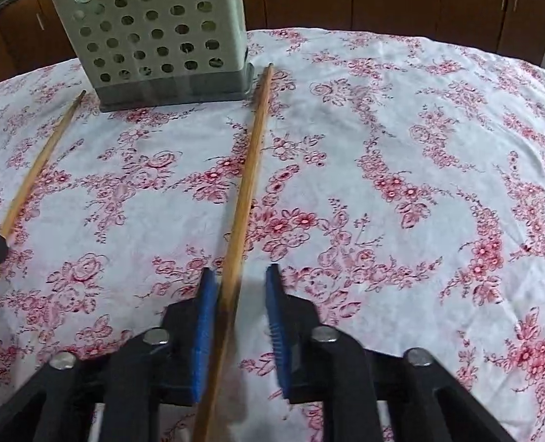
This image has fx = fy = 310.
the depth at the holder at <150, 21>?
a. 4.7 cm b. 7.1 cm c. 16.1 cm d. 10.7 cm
c

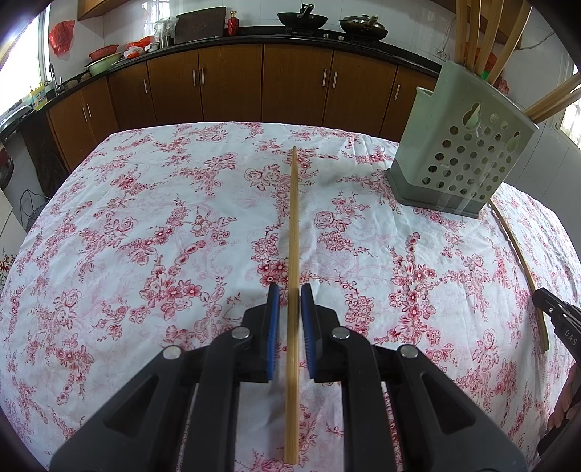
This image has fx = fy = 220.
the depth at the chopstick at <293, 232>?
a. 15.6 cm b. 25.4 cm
a

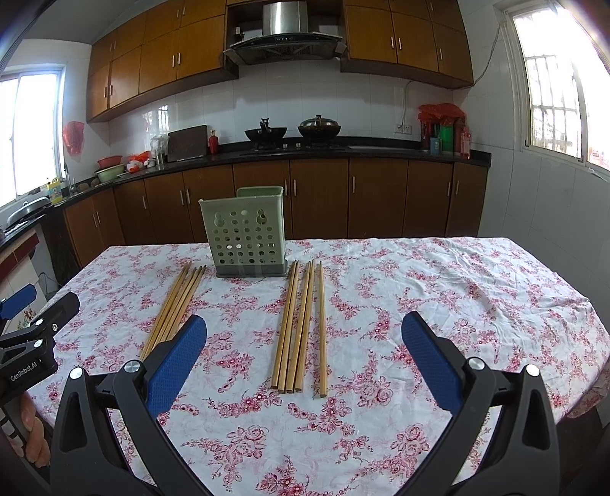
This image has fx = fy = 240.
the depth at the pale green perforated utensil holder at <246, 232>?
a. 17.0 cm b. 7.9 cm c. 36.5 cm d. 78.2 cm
c

